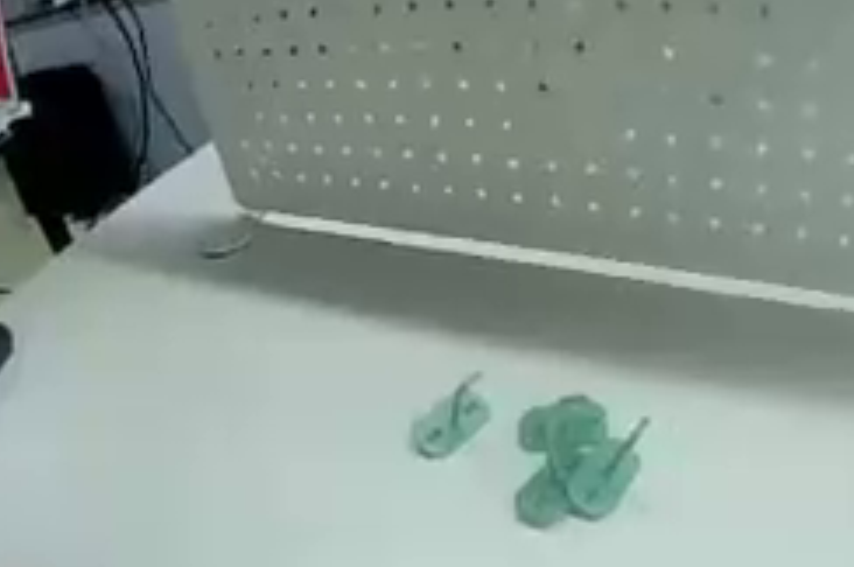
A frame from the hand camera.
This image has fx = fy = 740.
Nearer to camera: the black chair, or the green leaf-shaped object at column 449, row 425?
the green leaf-shaped object

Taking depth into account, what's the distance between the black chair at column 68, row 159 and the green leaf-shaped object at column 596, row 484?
270 cm

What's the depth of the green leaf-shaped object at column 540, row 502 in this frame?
33 cm

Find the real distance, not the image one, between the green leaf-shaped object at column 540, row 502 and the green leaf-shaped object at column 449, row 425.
7 cm

